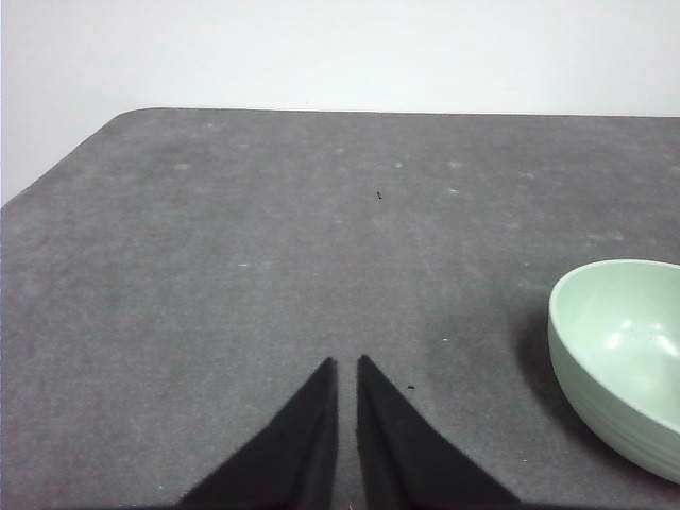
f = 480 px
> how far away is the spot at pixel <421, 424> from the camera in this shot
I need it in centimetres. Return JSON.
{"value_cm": 8.8}
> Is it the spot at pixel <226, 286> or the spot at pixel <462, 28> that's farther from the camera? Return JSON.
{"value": "spot at pixel <462, 28>"}
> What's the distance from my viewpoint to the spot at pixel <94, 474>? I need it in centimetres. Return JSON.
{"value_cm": 22.5}
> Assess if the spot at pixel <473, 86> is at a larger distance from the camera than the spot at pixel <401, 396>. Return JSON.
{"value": true}
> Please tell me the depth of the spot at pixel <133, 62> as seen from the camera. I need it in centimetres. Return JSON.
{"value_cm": 66.7}
